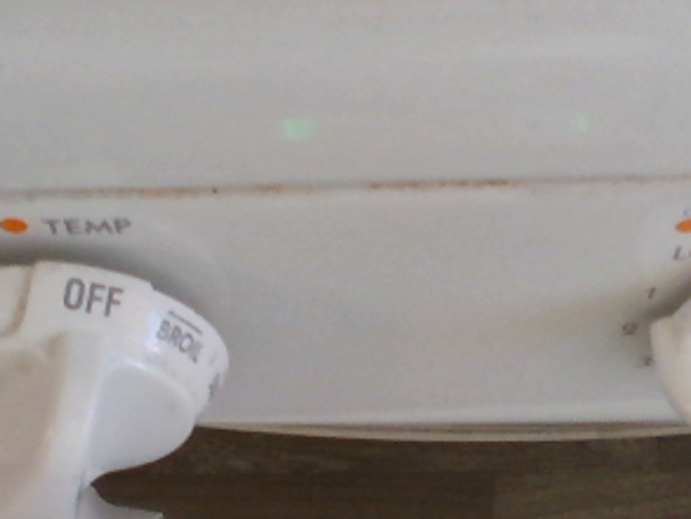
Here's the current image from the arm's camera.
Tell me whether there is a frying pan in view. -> No, there is no frying pan in view.
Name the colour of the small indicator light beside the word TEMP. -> Orange
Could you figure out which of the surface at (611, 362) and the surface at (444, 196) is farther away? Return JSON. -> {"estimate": "surface at (611, 362)"}
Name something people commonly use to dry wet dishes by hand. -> A tea towel
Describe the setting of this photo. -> It is a close-up of the front control panel of a kitchen stove.
